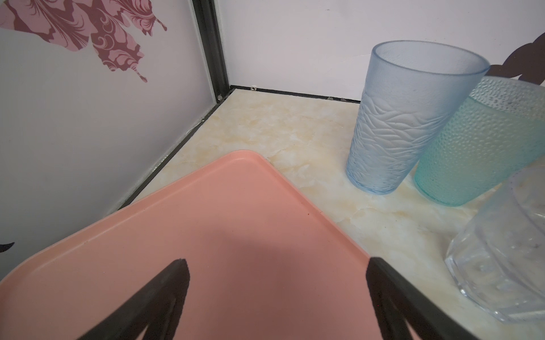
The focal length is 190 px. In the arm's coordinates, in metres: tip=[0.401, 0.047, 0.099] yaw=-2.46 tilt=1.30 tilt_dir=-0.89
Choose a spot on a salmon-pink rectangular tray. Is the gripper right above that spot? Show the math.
Salmon-pink rectangular tray: at (279, 284)
Spot straight below the gripper: (276, 316)
Offset right in the image ≈ 0.003 m
Offset up in the image ≈ 0.022 m
Image right, in the arm's axes = (cos(yaw), sin(yaw)) = (cos(-2.46), sin(-2.46)) = (-0.777, -0.630)
Image up, in the arm's axes = (-sin(yaw), cos(yaw)) = (0.630, -0.777)
Move = offset right × image right + offset up × image up = 0.003 × (-0.777, -0.630) + 0.022 × (0.630, -0.777) = (0.012, -0.019) m
Target = tip + move = (0.401, 0.047) + (0.012, -0.019) = (0.413, 0.028) m
Length of the move = √(0.012² + (-0.019)²) = 0.022 m
Lined up (within 0.02 m)? 0.022 ≥ 0.02, so no
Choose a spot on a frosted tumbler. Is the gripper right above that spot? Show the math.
Frosted tumbler: at (423, 76)
Spot straight below the gripper: (276, 316)
Offset right in the image ≈ 0.106 m
Offset up in the image ≈ 0.099 m
Image right, in the arm's axes = (cos(yaw), sin(yaw)) = (cos(-2.46), sin(-2.46)) = (-0.777, -0.630)
Image up, in the arm's axes = (-sin(yaw), cos(yaw)) = (0.630, -0.777)
Move = offset right × image right + offset up × image up = 0.106 × (-0.777, -0.630) + 0.099 × (0.630, -0.777) = (-0.020, -0.144) m
Target = tip + move = (0.401, 0.047) + (-0.020, -0.144) = (0.381, -0.097) m
Length of the move = √((-0.020)² + (-0.144)²) = 0.145 m
Lined up (within 0.02 m)? 0.145 ≥ 0.02, so no
